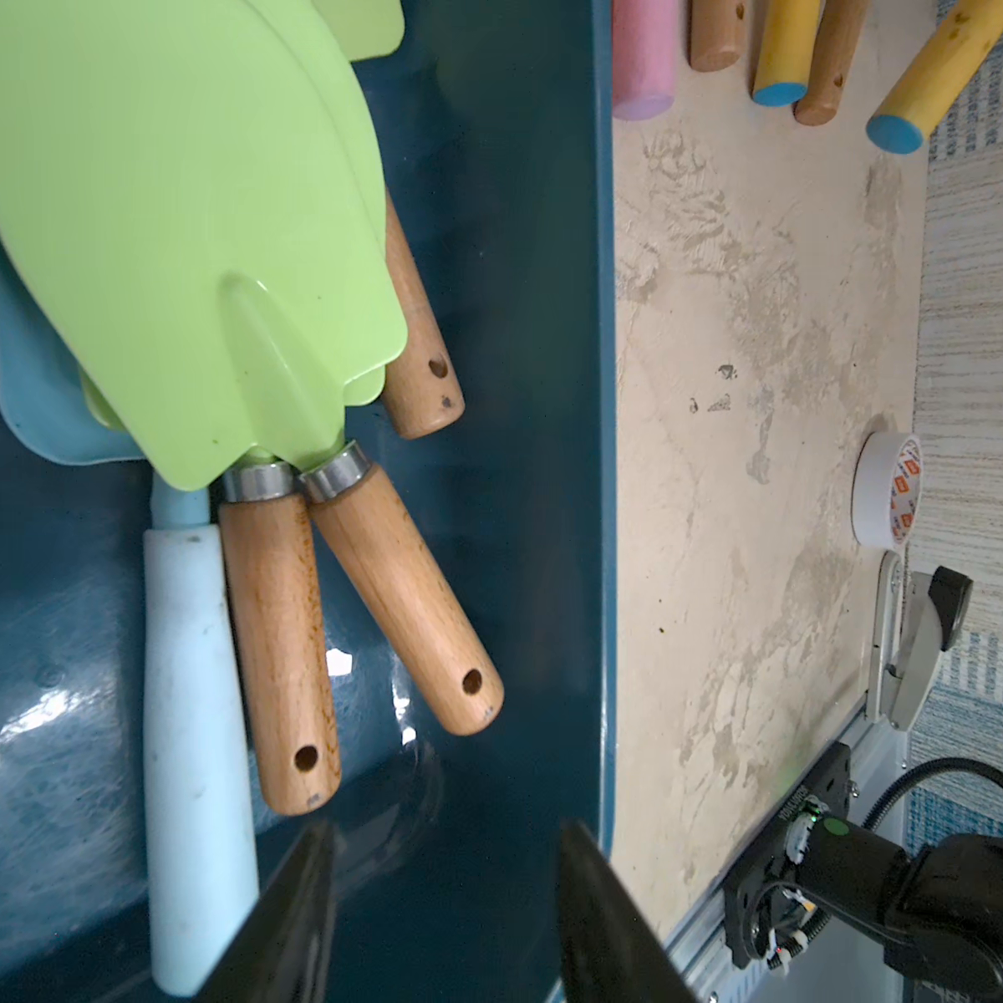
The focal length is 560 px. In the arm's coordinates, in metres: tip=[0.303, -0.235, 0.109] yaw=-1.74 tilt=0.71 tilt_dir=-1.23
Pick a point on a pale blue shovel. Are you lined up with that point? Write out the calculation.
Pale blue shovel: pixel (193, 694)
Where the gripper would land, going straight down: (300, 659)
Gap right in the picture ≈ -0.026 m
Gap up in the picture ≈ -0.003 m
Picture right, in the arm's axes = (cos(yaw), sin(yaw)) = (cos(-1.74), sin(-1.74)) = (-0.168, -0.986)
Picture up, in the arm's axes = (-sin(yaw), cos(yaw)) = (0.986, -0.168)
Move = gap right × picture right + gap up × picture up = -0.026 × (-0.168, -0.986) + (-0.003) × (0.986, -0.168) = (0.001, 0.026) m
Target = tip + move = (0.303, -0.235) + (0.001, 0.026) = (0.304, -0.209) m
Distance to move = √(0.001² + 0.026²) = 0.026 m
Lined up (within 0.02 m)? 0.026 ≥ 0.02, so no
